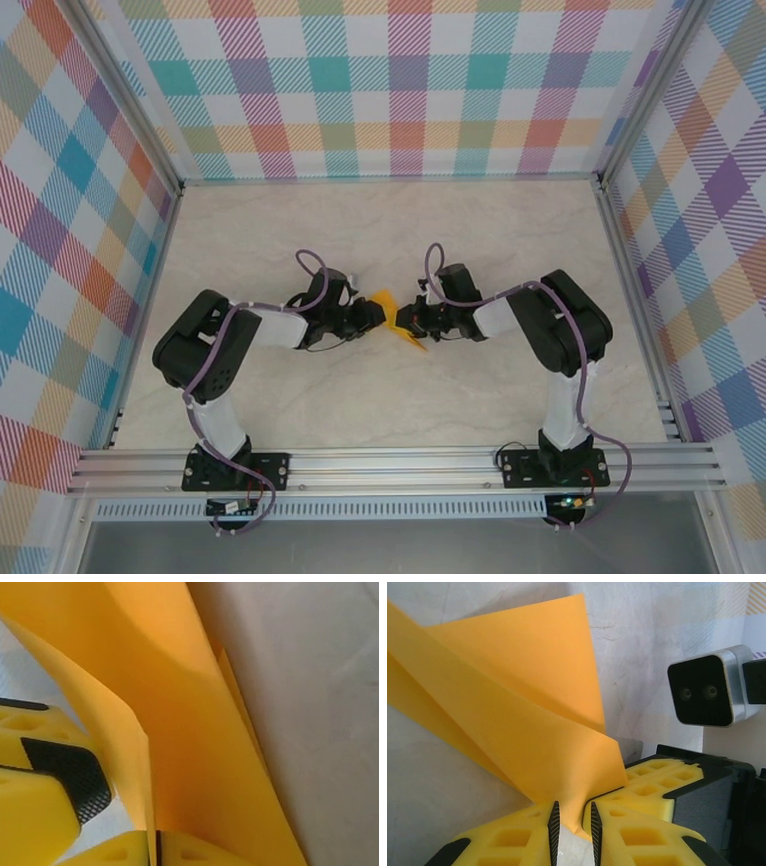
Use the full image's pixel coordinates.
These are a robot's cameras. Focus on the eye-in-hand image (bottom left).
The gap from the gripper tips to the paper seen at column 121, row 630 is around 4.8 centimetres.
